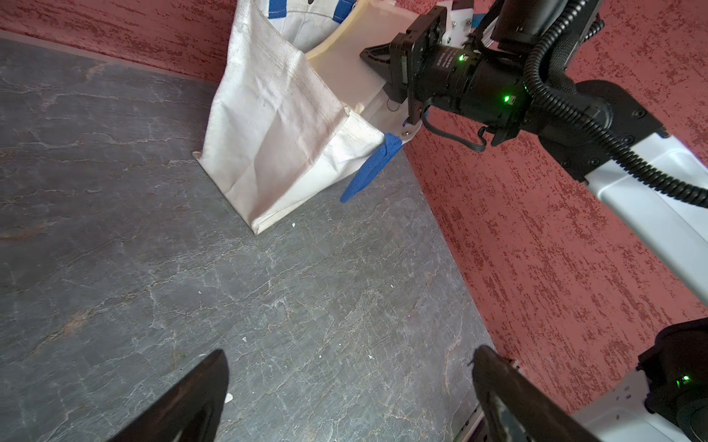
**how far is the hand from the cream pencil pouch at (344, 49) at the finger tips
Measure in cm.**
38.5

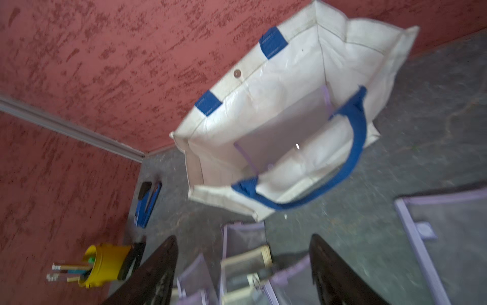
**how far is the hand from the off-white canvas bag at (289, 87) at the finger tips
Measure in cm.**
31.0

